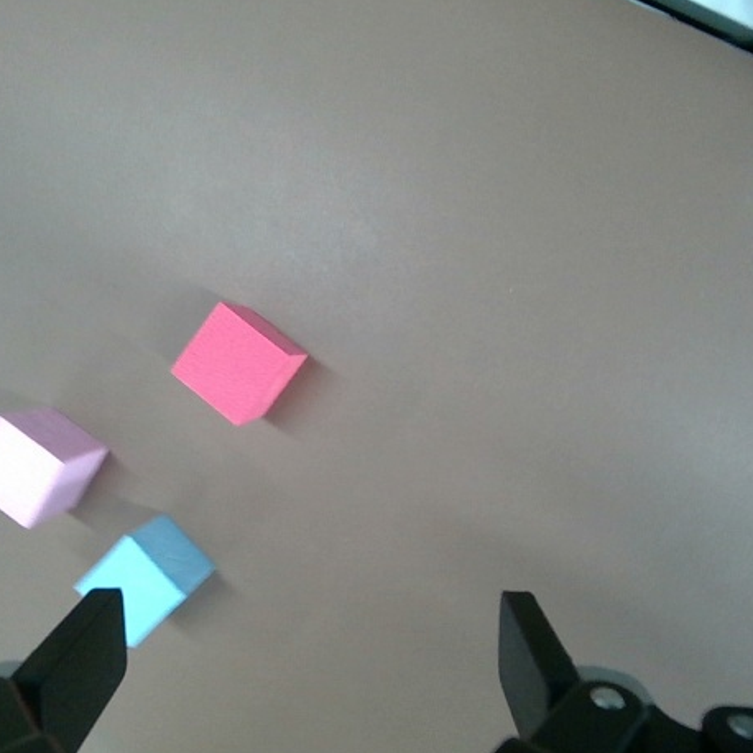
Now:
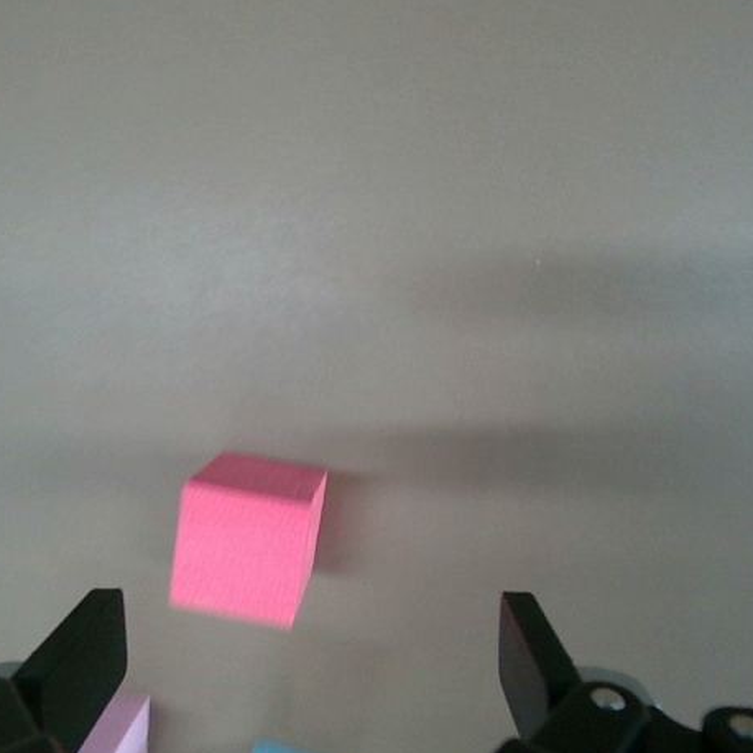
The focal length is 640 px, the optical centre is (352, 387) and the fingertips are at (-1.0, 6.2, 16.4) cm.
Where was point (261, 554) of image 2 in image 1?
[243, 371]
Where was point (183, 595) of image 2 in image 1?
[178, 369]
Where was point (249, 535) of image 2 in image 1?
[241, 356]
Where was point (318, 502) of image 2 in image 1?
[293, 367]
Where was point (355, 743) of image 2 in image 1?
[226, 550]
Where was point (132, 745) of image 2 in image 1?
[84, 466]
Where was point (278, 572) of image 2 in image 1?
[247, 387]
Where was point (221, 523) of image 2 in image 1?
[228, 338]
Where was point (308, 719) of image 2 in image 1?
[204, 516]
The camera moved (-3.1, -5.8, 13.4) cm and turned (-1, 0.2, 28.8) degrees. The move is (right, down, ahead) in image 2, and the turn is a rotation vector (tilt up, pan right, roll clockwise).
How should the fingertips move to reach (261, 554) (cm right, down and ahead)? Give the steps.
Match in image 1: (243, 371)
Lens distortion: small
With the camera's turn undone = (243, 371) rotated by (1, -0.2, -28.8) degrees = (244, 415)
Parallax in y = 415 - 554 = -139 px
Pixels from centre = 415 - 387 = 28 px
Depth = (focal length · move down - pixels from centre · move ahead) / parallax = (640 · (-5.8) - 28 · 13.4) / (-139) = (-3712 - 375.2) / (-139) = -4087.2 / (-139) = 29.4 cm
Right of the camera = (x - centre x) · depth / focal length = (261 - 352) · 29.4 / 640 = -4.2 cm
Down from the camera = (y - centre y) · depth / focal length = (554 - 387) · 29.4 / 640 = 7.7 cm
Offset = (right, down, depth) - fingertips = (-4.2, 7.7, 29.4) - (-1.0, 6.2, 16.4) = (-3.2, 1.5, 13.0) cm
Would the fingertips close on that exact spot? no
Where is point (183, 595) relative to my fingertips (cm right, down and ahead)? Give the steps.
Match in image 1: (178, 369)
Lens distortion: small
With the camera's turn undone = (178, 369) rotated by (1, -0.2, -28.8) degrees = (186, 445)
Parallax in y = 445 - 595 = -150 px
Pixels from centre = 445 - 387 = 58 px
Depth = (focal length · move down - pixels from centre · move ahead) / parallax = (640 · (-5.8) - 58 · 13.4) / (-150) = (-3712 - 777.2) / (-150) = -4489.2 / (-150) = 29.9 cm
Right of the camera = (x - centre x) · depth / focal length = (183 - 352) · 29.9 / 640 = -7.9 cm
Down from the camera = (y - centre y) · depth / focal length = (595 - 387) · 29.9 / 640 = 9.7 cm
Offset = (right, down, depth) - fingertips = (-7.9, 9.7, 29.9) - (-1.0, 6.2, 16.4) = (-6.9, 3.5, 13.5) cm
Would the fingertips close on that exact spot? no
